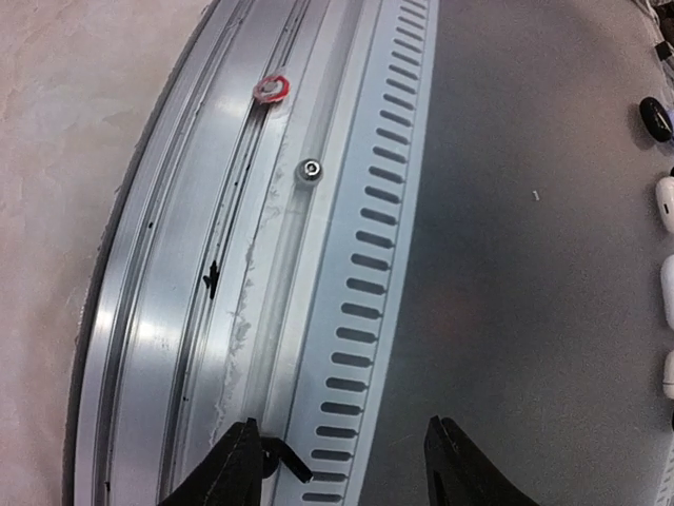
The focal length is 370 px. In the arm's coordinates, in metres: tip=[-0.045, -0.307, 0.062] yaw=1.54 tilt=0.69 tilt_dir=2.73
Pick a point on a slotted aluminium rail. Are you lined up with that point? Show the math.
Slotted aluminium rail: pixel (316, 264)
Where the gripper would land if lowered straight down: (303, 399)
Offset right in the picture ≈ 0.006 m
Offset up in the picture ≈ 0.057 m
Picture right, in the arm's axes = (cos(yaw), sin(yaw)) = (cos(1.54), sin(1.54)) = (0.031, 1.000)
Picture up, in the arm's axes = (-sin(yaw), cos(yaw)) = (-1.000, 0.031)
Move = offset right * picture right + offset up * picture up = 0.006 * (0.031, 1.000) + 0.057 * (-1.000, 0.031) = (-0.057, 0.008) m
New position = tip + move = (-0.045, -0.307) + (-0.057, 0.008) = (-0.102, -0.299) m
Length of the move = sqrt((-0.057)^2 + 0.008^2) = 0.058 m
Lined up (within 0.02 m)? 0.058 >= 0.02, so no
